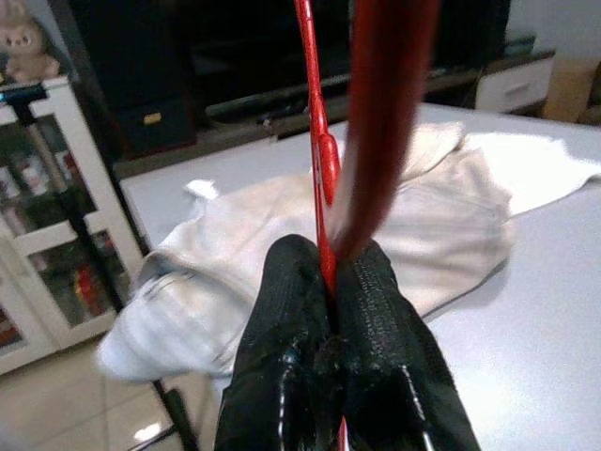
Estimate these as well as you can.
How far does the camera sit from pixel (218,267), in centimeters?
~26.2 centimeters
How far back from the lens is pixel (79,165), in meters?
~1.090 meters
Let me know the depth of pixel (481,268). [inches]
~11.8 inches
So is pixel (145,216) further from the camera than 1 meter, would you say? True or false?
False
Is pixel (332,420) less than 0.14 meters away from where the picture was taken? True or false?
True
